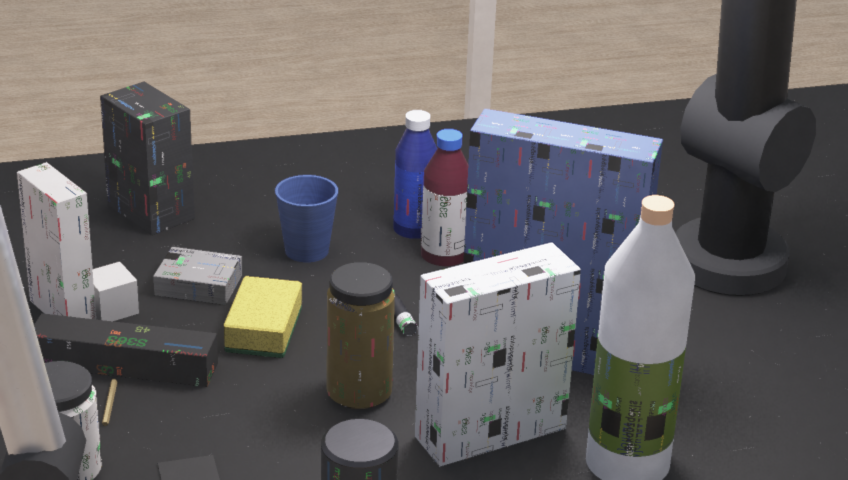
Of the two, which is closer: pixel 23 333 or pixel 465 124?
pixel 23 333

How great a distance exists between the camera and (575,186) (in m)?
1.824

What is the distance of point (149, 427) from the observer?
1.828 m

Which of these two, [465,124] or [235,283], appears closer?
[235,283]

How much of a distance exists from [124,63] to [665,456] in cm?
263.5

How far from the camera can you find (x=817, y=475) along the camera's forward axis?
1794 mm

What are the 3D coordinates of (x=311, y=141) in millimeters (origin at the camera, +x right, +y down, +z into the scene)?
(-156, -137, 2393)

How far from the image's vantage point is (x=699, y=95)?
6.678 feet

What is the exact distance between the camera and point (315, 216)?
207.9 cm

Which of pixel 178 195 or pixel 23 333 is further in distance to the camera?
pixel 178 195

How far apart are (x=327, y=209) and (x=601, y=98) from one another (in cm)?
206.1

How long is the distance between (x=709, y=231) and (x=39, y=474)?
0.923m

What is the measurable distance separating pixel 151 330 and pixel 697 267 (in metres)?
0.660

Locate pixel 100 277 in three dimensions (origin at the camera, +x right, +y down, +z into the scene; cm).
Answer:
(-37.3, 4.3, 199.0)

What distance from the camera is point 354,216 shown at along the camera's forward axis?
7.284 feet

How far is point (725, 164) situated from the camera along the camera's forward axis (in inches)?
79.71

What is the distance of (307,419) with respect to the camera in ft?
6.065
